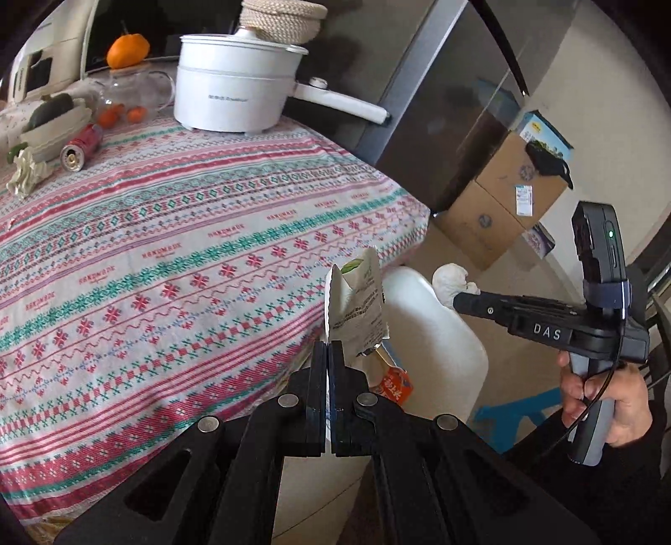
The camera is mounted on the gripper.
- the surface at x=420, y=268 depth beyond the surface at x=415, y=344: 0.435 m.
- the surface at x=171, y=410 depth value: 0.145 m.
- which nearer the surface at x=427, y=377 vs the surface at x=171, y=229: The surface at x=171, y=229.
